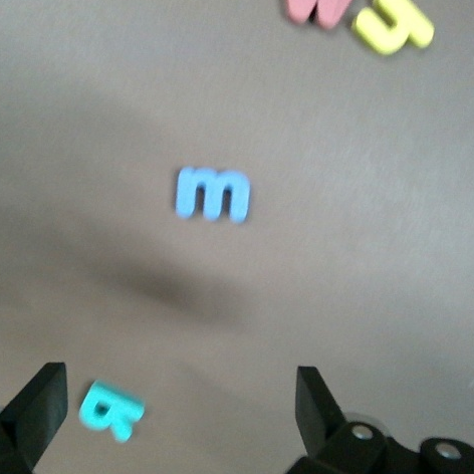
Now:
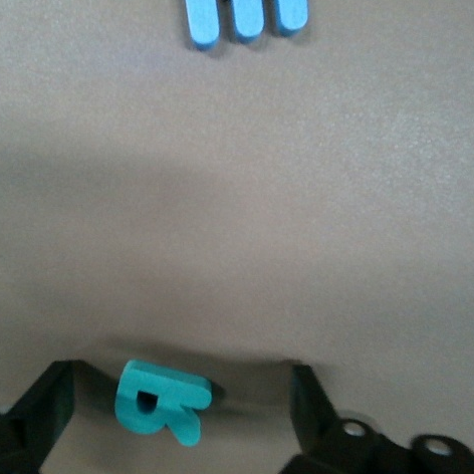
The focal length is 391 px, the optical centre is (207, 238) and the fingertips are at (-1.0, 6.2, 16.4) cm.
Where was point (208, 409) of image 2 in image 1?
[139, 420]
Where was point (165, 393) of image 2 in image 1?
[114, 407]
